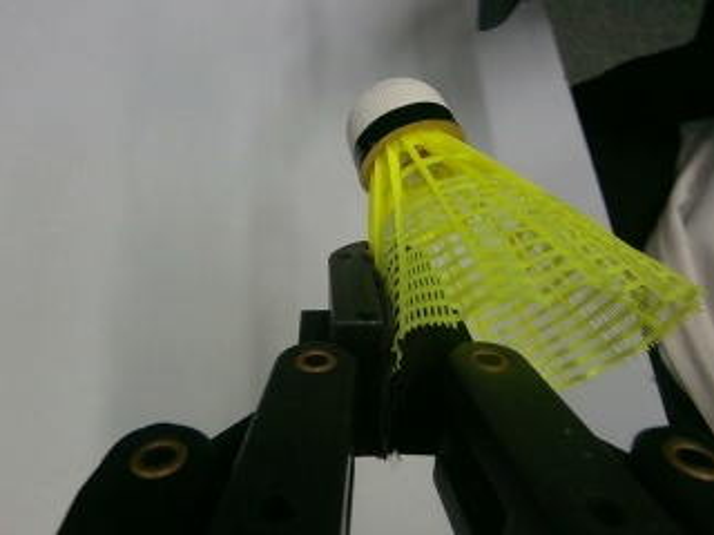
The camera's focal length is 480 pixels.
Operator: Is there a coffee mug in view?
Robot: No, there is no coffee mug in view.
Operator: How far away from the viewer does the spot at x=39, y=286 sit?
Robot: 28.7 centimetres
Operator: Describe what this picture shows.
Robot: A black gripper holds the netted skirt of a yellow shuttlecock with a white tip above a pale surface.
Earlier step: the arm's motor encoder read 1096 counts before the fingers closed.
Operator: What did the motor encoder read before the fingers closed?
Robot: 1096 counts
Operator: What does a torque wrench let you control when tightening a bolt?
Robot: How much torque is applied
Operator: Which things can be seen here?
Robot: A yellow shuttlecock, a black gripper, a pale flat surface, and some dark and light fabric at the right.
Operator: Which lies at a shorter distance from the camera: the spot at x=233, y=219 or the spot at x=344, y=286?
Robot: the spot at x=344, y=286
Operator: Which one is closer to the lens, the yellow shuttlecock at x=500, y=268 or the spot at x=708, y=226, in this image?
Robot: the yellow shuttlecock at x=500, y=268
